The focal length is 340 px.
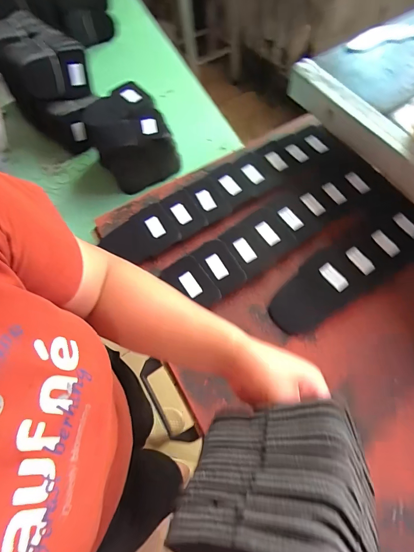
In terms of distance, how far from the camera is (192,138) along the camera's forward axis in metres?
0.826

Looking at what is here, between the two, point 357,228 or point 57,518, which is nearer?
point 57,518

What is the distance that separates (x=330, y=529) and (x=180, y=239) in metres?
0.456

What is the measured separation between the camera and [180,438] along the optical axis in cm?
49.0

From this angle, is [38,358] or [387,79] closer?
[38,358]

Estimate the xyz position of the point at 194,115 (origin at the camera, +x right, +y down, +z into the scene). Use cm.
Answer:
(-3.1, -39.7, 83.2)

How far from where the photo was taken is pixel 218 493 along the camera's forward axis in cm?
26.4

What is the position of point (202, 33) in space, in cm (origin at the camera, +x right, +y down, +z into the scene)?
(-2.4, -130.4, 179.7)

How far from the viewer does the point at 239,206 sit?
609mm

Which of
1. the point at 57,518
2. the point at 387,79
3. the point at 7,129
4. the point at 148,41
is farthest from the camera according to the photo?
the point at 148,41

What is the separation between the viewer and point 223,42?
1.774 m

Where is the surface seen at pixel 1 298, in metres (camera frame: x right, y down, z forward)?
(-0.142, 0.016, 0.234)

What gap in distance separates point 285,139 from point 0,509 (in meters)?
0.683

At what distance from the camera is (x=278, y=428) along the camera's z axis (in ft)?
0.903

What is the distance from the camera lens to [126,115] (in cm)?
69.5

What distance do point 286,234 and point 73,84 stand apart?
1.898 feet

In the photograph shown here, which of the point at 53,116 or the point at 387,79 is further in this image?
the point at 53,116

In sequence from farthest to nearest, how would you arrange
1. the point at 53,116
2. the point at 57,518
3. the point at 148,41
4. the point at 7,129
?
the point at 148,41, the point at 7,129, the point at 53,116, the point at 57,518

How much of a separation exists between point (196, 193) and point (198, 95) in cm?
39.6

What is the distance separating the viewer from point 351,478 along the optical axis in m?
0.236

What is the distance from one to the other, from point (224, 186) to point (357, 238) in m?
0.248

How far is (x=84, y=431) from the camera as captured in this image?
0.910 feet
